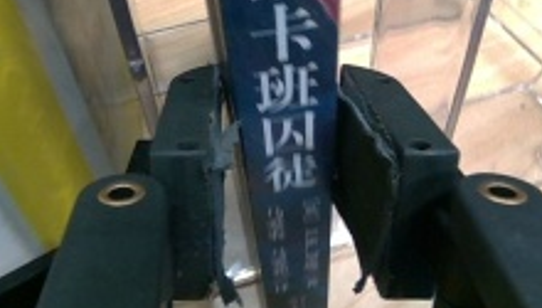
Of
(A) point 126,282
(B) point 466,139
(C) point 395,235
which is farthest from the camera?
(B) point 466,139

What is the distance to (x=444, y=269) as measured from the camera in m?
0.083

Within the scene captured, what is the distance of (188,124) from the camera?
0.285 ft

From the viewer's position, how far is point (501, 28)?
258 mm

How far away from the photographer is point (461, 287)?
3.10 inches

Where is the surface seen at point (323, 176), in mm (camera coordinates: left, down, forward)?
(-10, 4, 103)

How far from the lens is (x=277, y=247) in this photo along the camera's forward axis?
113 millimetres

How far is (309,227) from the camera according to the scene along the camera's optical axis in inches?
4.37

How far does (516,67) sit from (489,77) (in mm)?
15

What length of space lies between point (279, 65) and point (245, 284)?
108 mm

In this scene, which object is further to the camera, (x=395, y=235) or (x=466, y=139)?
(x=466, y=139)

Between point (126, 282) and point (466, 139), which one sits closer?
point (126, 282)

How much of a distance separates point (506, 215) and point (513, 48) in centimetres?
20.1

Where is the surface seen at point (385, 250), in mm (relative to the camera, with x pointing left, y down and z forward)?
(-18, 15, 87)

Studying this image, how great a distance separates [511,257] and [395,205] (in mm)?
21

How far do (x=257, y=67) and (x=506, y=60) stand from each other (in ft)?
0.636

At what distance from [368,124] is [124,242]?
4.7 centimetres

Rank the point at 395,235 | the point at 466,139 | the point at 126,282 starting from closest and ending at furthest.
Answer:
1. the point at 126,282
2. the point at 395,235
3. the point at 466,139

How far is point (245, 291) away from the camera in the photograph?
0.579 ft

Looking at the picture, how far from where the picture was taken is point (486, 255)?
67 mm

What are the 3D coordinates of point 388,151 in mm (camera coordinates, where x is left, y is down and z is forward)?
(-18, 0, 84)

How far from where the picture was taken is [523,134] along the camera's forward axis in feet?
0.704
